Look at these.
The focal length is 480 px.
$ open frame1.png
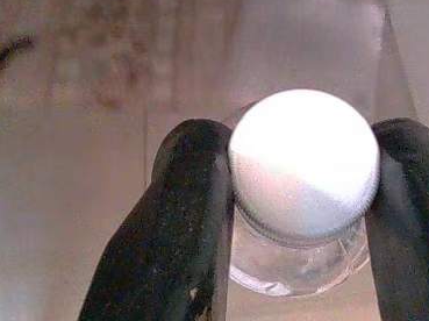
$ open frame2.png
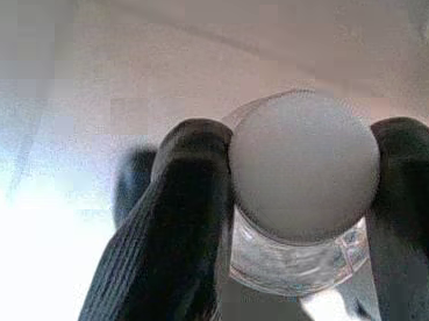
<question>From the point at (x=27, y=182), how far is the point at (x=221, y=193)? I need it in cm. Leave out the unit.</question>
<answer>58.1</answer>
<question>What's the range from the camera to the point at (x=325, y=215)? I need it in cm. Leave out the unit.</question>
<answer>8.4</answer>
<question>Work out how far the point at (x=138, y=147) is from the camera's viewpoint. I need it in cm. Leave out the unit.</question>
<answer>62.7</answer>
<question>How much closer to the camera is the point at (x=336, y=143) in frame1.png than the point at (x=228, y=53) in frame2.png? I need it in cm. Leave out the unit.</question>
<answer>54.8</answer>
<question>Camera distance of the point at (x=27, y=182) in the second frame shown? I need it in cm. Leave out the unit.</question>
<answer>61.1</answer>
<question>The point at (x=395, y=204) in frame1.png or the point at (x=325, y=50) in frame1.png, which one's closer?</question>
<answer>point at (x=395, y=204) in frame1.png</answer>
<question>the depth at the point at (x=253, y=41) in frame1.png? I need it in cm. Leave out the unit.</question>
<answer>88.0</answer>
